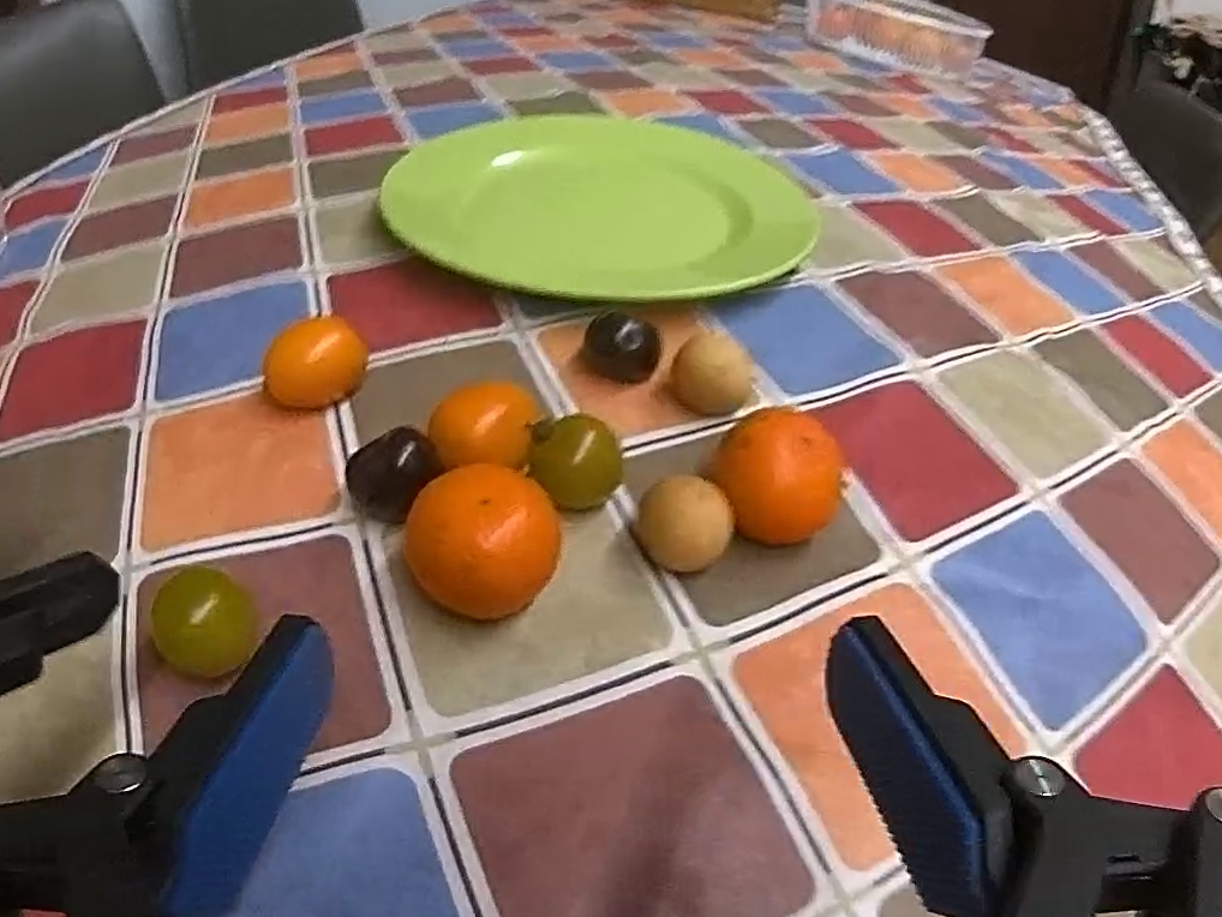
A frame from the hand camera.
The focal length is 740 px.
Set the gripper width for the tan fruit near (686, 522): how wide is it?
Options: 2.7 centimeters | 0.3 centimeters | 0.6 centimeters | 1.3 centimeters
2.7 centimeters
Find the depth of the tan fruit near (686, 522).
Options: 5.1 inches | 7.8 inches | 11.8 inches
7.8 inches
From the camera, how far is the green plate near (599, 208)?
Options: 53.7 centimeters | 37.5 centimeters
37.5 centimeters
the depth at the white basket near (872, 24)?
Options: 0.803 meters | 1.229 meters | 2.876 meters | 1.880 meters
0.803 meters
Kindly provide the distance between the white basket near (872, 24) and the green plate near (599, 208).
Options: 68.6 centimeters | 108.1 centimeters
68.6 centimeters
